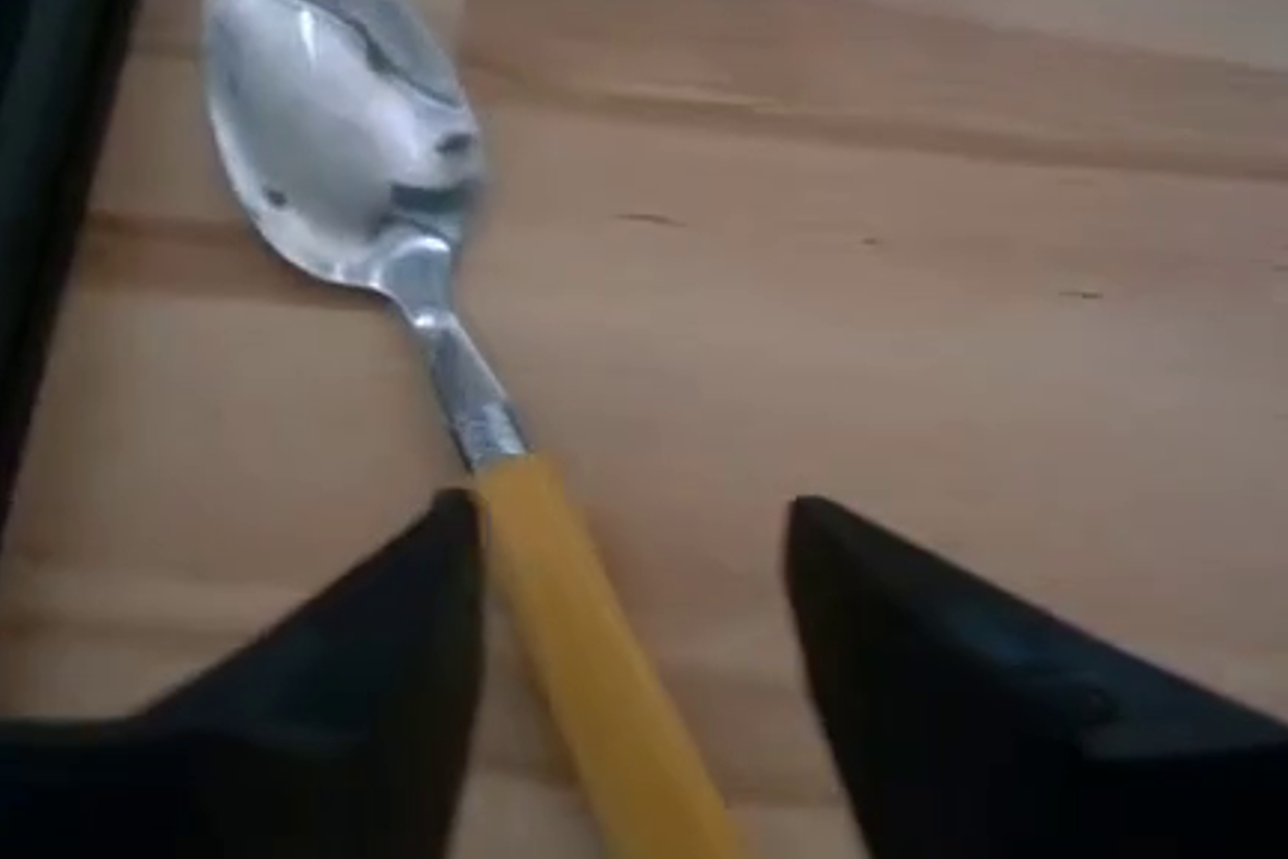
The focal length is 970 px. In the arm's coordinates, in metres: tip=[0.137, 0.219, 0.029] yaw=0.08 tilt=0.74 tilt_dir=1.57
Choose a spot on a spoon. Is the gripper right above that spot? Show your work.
Spoon: at (335, 99)
Spot straight below the gripper: (619, 594)
Gap right in the image ≈ -0.047 m
Gap up in the image ≈ 0.081 m
Image right, in the arm's axes = (cos(yaw), sin(yaw)) = (cos(0.08), sin(0.08)) = (0.997, 0.080)
Image up, in the arm's axes = (-sin(yaw), cos(yaw)) = (-0.080, 0.997)
Move = gap right × image right + gap up × image up = -0.047 × (0.997, 0.080) + 0.081 × (-0.080, 0.997) = (-0.053, 0.077) m
Target = tip + move = (0.137, 0.219) + (-0.053, 0.077) = (0.084, 0.296) m
Distance to move = √((-0.053)² + 0.077²) = 0.093 m
Lined up (within 0.02 m)? 0.093 ≥ 0.02, so no
